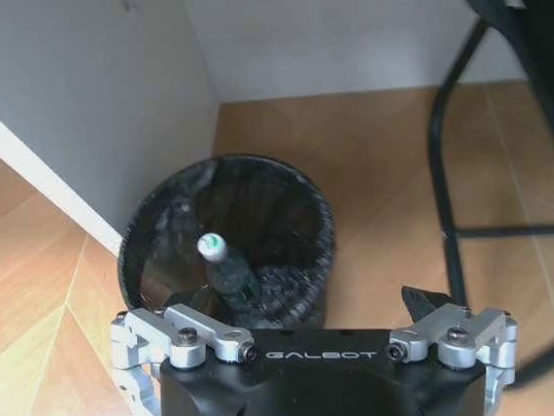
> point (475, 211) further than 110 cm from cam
no
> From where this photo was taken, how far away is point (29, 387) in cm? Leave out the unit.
71.8
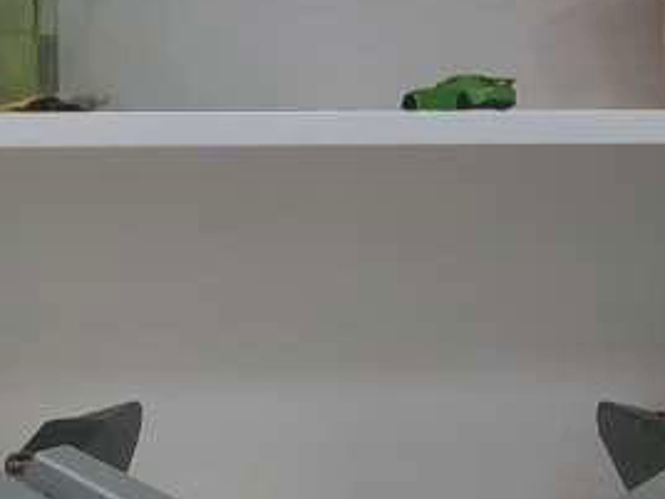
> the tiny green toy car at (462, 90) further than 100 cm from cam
no
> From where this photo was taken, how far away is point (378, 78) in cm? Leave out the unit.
76.3
